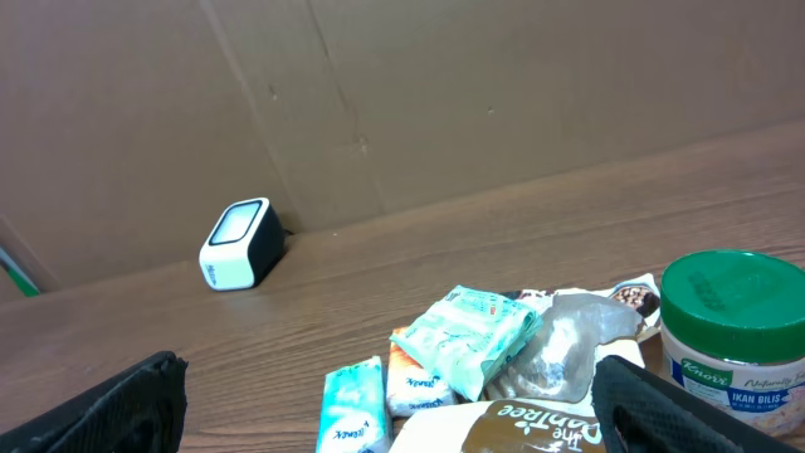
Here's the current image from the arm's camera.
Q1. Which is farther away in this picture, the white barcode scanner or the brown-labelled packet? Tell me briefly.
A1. Probably the white barcode scanner.

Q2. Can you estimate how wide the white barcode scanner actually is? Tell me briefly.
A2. Maybe 15 cm.

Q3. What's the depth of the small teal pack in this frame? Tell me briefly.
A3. Close to 30 cm.

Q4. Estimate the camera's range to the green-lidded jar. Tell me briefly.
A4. Somewhere near 20 cm.

